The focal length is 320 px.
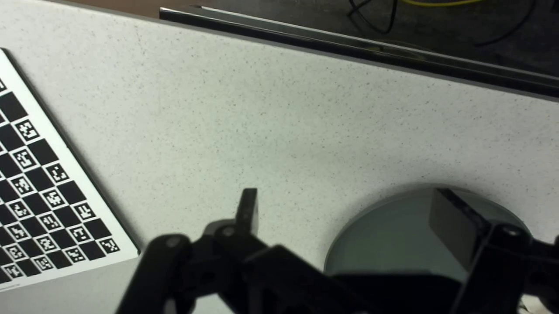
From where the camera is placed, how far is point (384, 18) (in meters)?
1.145

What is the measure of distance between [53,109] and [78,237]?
194 millimetres

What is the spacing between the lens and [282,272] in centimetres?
8.8

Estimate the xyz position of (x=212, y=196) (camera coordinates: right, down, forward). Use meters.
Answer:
(-0.090, 0.051, 0.427)

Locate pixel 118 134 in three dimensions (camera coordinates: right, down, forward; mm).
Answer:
(-201, -29, 396)

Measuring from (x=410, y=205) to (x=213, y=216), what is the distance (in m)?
0.259

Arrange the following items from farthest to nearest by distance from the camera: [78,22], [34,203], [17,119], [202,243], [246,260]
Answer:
1. [34,203]
2. [17,119]
3. [78,22]
4. [202,243]
5. [246,260]

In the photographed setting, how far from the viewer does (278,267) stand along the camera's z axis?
0.294 ft

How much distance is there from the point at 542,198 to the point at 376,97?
0.239 m

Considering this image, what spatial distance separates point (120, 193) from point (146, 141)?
9.8 centimetres

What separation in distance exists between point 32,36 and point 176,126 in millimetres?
176

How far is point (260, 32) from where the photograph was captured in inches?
13.64

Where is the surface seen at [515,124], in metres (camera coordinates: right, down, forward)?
(0.252, -0.036, 0.344)

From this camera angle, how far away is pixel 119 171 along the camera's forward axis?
423mm

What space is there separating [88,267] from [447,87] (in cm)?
55.3

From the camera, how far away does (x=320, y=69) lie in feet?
1.106

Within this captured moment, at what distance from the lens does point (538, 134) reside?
0.347 m

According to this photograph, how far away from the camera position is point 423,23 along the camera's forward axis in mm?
1139

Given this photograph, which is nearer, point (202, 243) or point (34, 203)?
point (202, 243)

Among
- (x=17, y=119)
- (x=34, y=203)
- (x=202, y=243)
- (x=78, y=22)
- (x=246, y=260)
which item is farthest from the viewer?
(x=34, y=203)

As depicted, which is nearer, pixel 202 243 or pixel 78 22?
pixel 202 243

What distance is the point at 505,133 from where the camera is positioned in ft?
1.148
